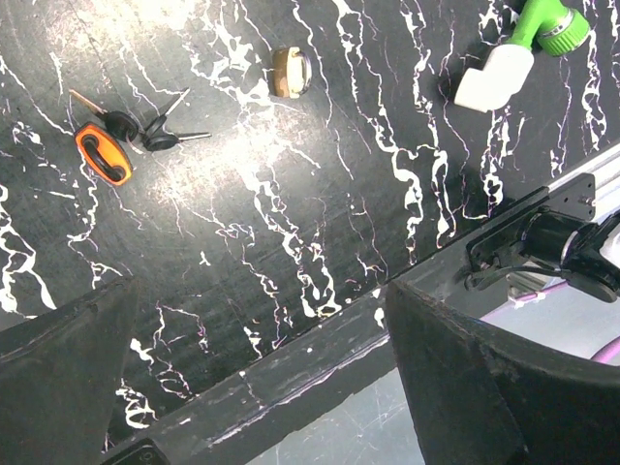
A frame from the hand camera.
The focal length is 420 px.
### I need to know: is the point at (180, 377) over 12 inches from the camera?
yes

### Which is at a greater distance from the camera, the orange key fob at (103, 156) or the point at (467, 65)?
the point at (467, 65)

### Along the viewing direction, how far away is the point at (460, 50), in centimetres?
Roughly 41.8 centimetres.

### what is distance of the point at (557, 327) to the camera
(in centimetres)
Estimated at 65.6 centimetres.

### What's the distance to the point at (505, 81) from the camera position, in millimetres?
It's roughly 400 millimetres from the lens.

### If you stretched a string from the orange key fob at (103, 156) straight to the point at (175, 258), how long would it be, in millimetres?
Around 119 millimetres.

